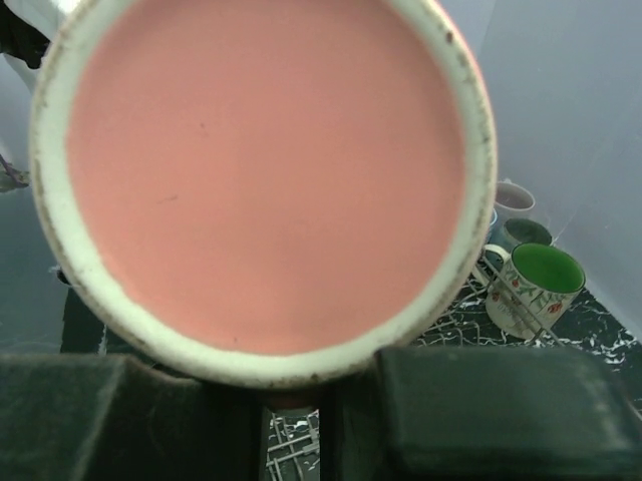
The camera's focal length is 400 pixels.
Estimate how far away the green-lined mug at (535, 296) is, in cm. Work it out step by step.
Physical size: about 13.2 cm
Opposite edges: (534, 243), (536, 332)
Apparent size = sqrt((536 - 534)^2 + (332 - 243)^2) = 89 px
Distance from the camera = focal length * physical size / apparent size = 400 * 13.2 / 89 = 59.3 cm
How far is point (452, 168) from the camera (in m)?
0.073
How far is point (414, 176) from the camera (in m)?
0.073
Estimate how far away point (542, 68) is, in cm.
74.8
